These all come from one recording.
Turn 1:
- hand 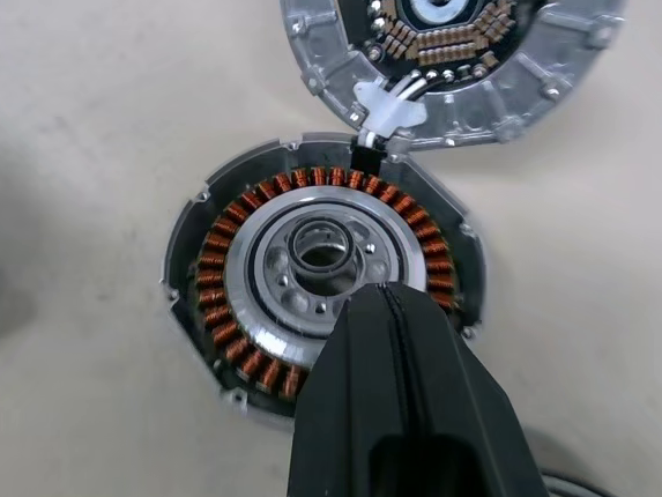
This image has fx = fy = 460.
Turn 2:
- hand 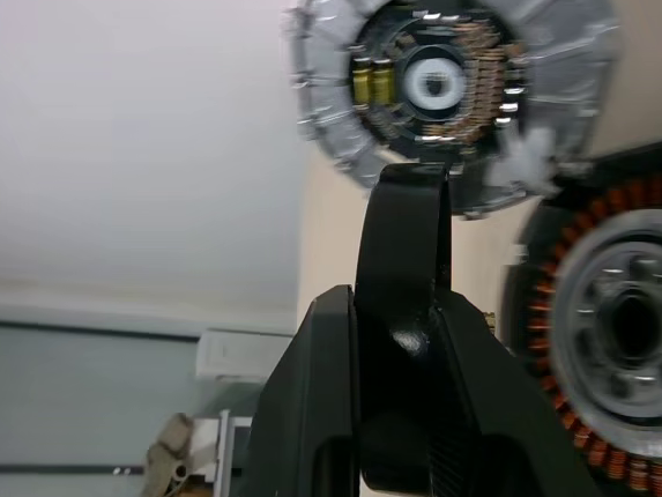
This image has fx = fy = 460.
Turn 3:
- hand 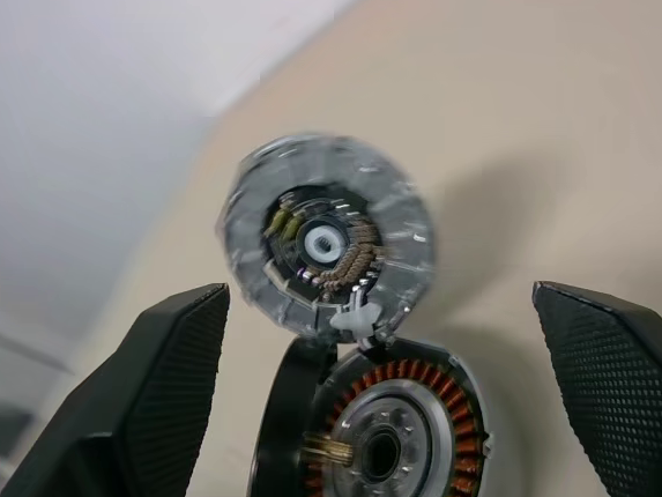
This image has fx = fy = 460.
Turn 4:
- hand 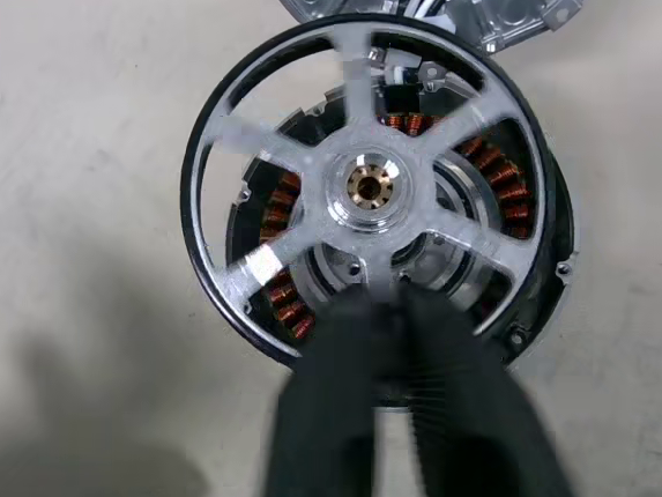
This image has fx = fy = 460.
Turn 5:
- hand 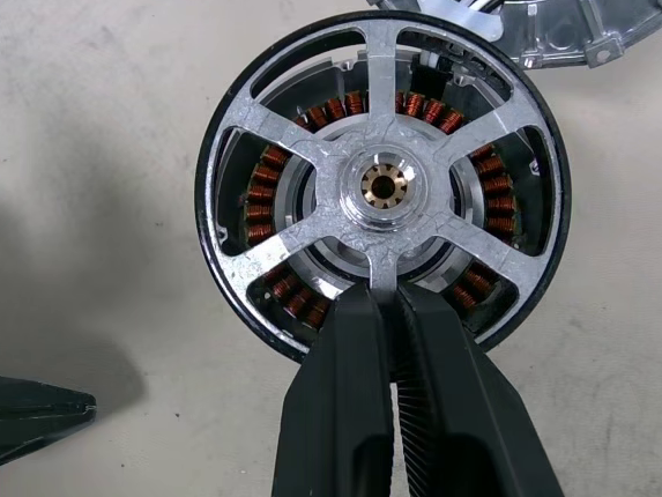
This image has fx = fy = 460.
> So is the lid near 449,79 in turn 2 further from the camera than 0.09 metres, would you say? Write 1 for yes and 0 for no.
1
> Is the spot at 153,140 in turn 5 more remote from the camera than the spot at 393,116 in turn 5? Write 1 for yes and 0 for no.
1
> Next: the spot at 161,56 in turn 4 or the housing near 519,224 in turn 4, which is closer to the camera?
The housing near 519,224 in turn 4 is in front.
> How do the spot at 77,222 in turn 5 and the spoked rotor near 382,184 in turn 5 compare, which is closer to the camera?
Closer: the spoked rotor near 382,184 in turn 5
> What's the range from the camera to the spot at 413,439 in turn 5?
Approximately 0.072 metres.
